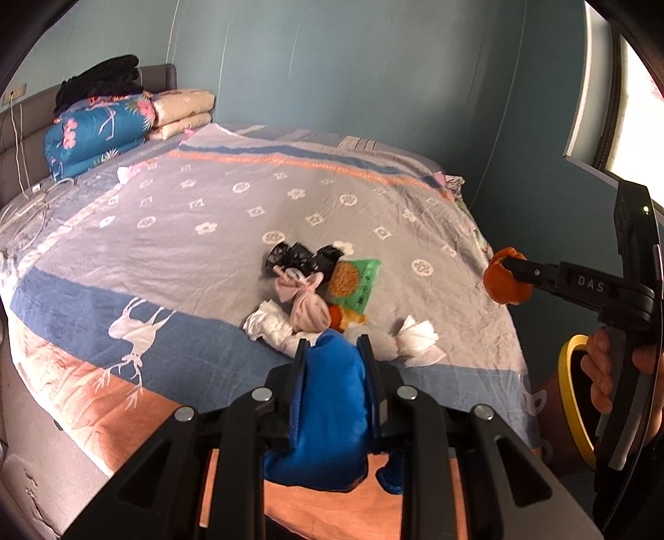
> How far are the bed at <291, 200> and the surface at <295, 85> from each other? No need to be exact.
Approximately 1395 mm.
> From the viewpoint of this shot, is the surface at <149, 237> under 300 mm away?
no
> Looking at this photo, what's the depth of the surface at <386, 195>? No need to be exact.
Close to 666 mm.
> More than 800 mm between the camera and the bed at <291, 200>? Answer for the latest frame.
no
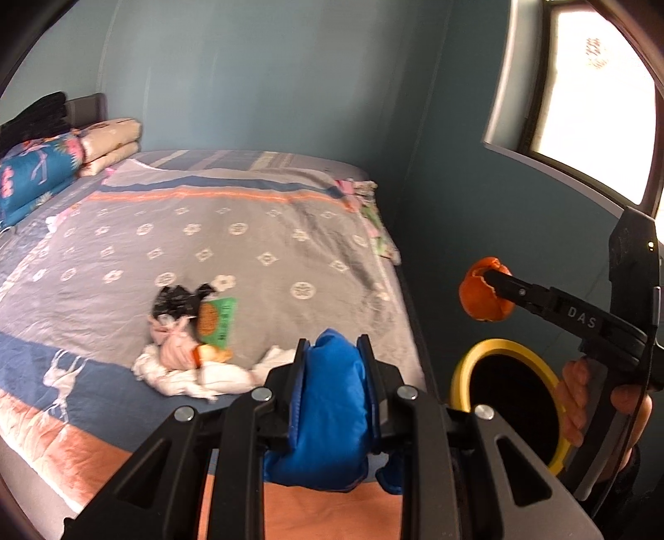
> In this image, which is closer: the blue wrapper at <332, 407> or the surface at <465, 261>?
Looks like the blue wrapper at <332, 407>.
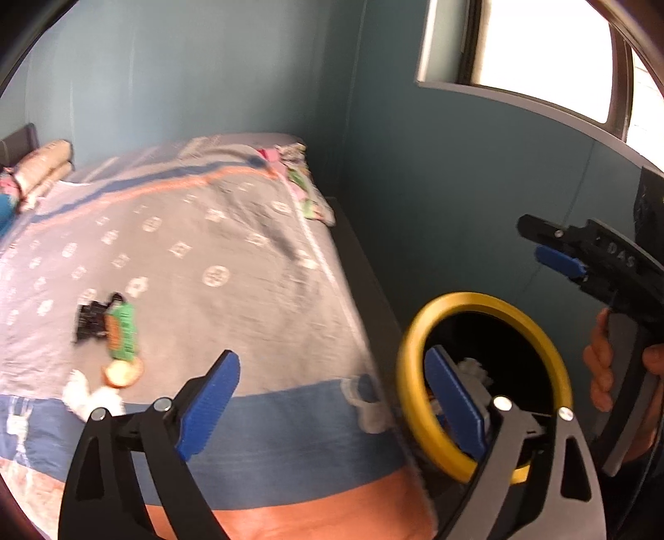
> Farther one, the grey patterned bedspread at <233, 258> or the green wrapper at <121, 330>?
The grey patterned bedspread is farther.
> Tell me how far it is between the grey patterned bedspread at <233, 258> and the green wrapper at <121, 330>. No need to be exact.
approx 239 mm
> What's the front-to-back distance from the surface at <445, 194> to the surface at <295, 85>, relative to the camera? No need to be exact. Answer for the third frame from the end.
The surface at <295, 85> is 610 mm farther back.
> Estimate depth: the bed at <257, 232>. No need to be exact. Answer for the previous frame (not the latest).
Its depth is about 607 mm.
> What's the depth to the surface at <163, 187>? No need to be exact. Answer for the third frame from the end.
That's 563 mm.
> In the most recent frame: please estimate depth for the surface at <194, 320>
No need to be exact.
Somewhere near 333 mm.
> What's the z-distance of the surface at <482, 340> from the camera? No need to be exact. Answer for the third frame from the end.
It's roughly 350 mm from the lens.
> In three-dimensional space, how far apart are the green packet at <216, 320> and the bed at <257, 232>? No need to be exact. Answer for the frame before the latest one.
317 mm or so.
